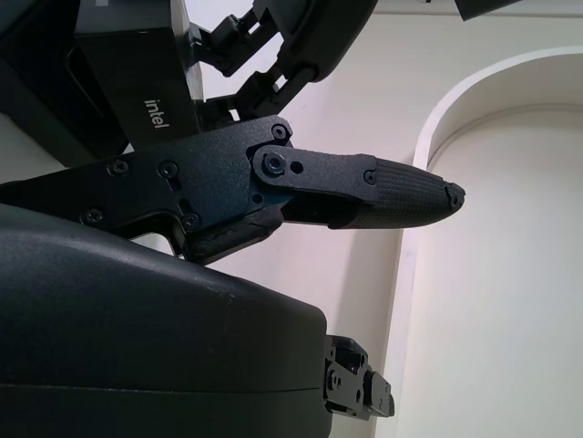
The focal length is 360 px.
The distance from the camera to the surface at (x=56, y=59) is 17.7 centimeters.
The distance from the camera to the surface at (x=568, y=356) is 78.3 centimeters.
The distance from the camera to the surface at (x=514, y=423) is 75.1 centimeters.
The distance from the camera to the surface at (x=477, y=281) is 87.9 centimeters.
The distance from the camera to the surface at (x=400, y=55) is 122.8 centimeters.
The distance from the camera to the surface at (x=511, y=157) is 100.6 centimeters.
